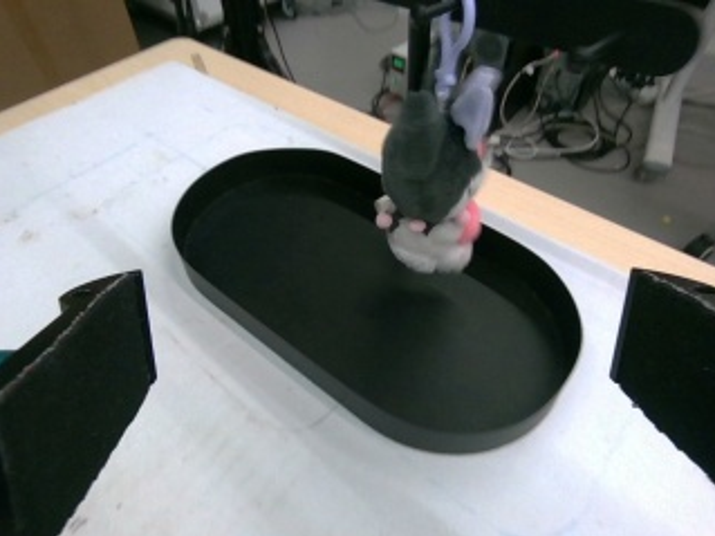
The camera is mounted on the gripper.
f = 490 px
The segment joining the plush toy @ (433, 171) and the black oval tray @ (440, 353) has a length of 12 cm.
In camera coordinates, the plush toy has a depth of 25 cm.
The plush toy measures 5 cm across.
